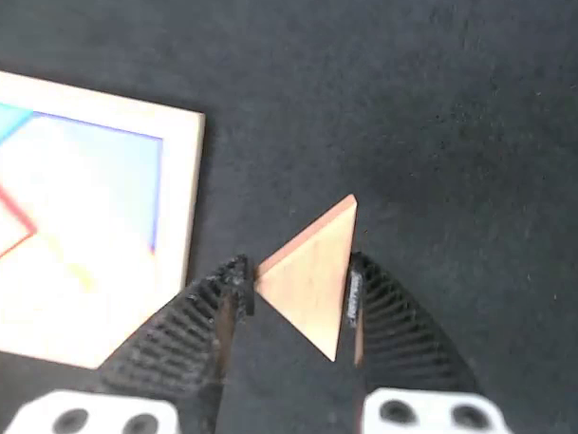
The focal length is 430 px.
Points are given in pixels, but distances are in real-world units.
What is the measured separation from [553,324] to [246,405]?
145 mm

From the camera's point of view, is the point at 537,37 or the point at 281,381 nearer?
the point at 537,37

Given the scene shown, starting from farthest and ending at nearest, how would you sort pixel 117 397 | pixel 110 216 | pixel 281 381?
pixel 281 381, pixel 110 216, pixel 117 397

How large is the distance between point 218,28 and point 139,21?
0.030 meters

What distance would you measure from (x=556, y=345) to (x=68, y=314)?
0.219m

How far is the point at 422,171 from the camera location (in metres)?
0.172

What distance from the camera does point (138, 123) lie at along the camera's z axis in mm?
166

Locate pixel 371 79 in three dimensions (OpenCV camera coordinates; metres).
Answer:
(0.031, -0.052, 0.162)

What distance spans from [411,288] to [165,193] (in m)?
0.112

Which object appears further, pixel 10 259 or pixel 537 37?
pixel 10 259

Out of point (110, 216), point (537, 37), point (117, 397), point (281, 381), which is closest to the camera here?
point (117, 397)

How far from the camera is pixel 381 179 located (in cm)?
17.4

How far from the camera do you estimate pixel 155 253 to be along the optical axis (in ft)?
0.607

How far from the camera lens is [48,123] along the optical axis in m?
0.168

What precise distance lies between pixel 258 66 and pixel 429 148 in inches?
2.89

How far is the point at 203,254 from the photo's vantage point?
0.186 meters

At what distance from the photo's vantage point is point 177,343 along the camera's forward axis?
0.095 metres

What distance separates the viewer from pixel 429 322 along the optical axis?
0.102 m

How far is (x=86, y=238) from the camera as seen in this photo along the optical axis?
7.27 inches

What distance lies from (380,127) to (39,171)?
13.8 centimetres

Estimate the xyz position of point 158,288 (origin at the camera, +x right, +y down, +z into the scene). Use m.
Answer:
(-0.057, 0.031, 0.190)

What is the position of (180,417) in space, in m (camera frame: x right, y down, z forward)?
(-0.019, 0.036, 0.078)
